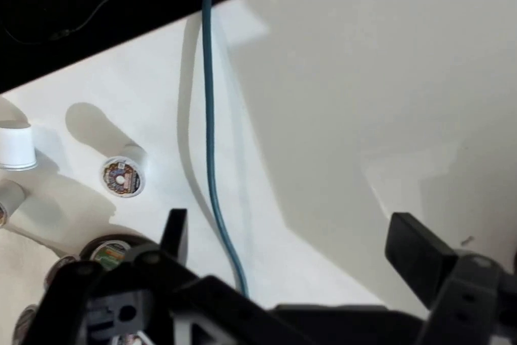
### Estimate the coffee pod near x=123, y=177's real width, not how big it looks in the image.
4.5 cm

